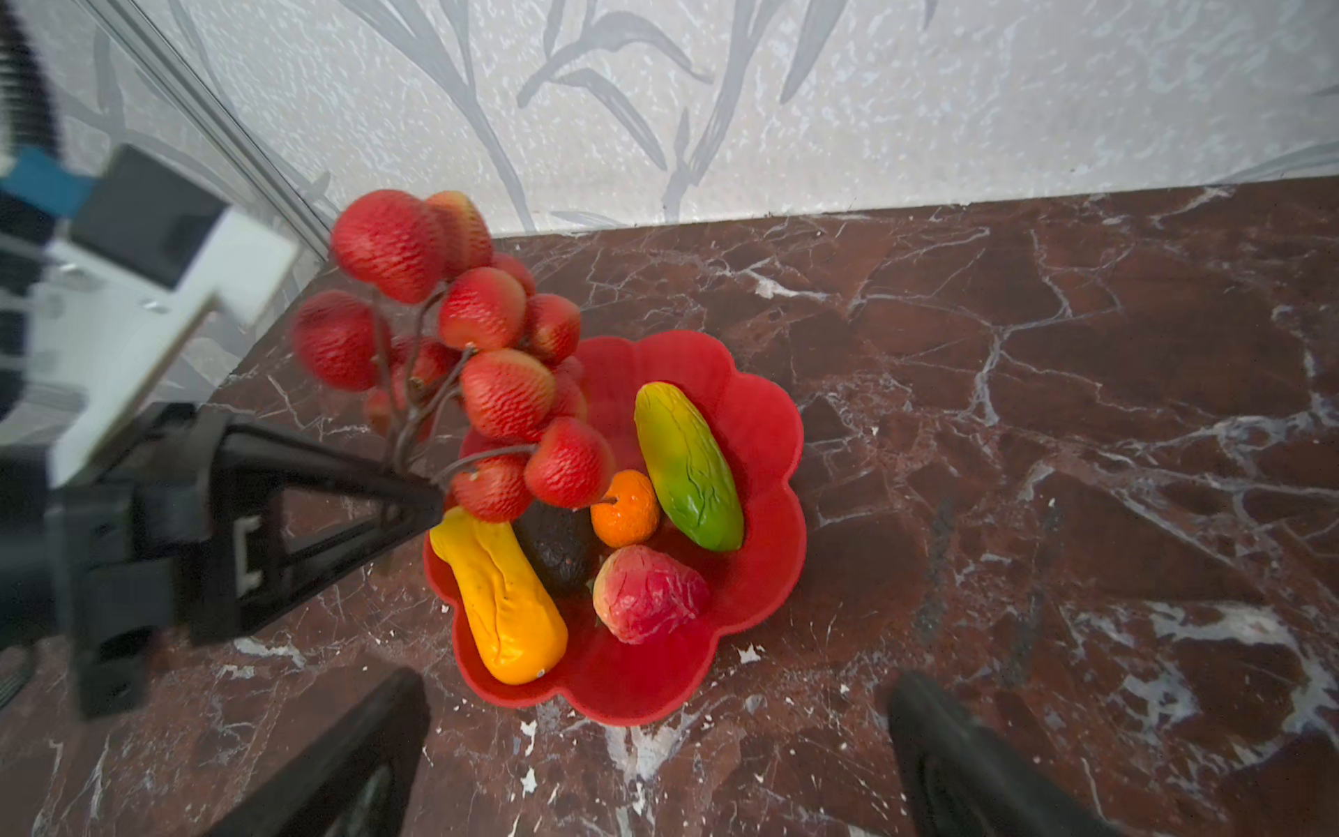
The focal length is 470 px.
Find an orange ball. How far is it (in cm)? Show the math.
Pixel: (625, 521)
Edges: (590, 517), (656, 500)
Apparent size = √((656 - 590)² + (517 - 500)²) = 68 px
Real size ≈ 4.5 cm
Distance = focal length · real size / apparent size = 470 · 4.5 / 68 = 31.1 cm
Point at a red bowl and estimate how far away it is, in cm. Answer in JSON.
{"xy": [625, 684], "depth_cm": 25.1}
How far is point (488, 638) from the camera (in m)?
0.25
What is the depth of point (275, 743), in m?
0.32
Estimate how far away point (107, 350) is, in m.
0.14
